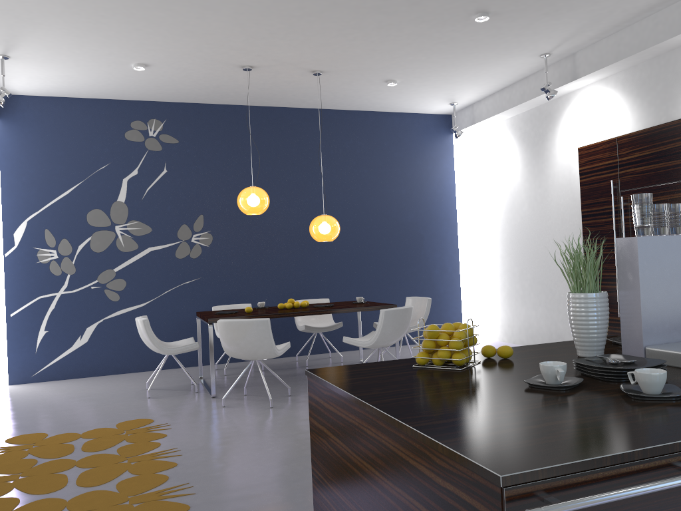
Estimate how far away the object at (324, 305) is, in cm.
672.0
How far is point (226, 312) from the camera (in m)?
6.37
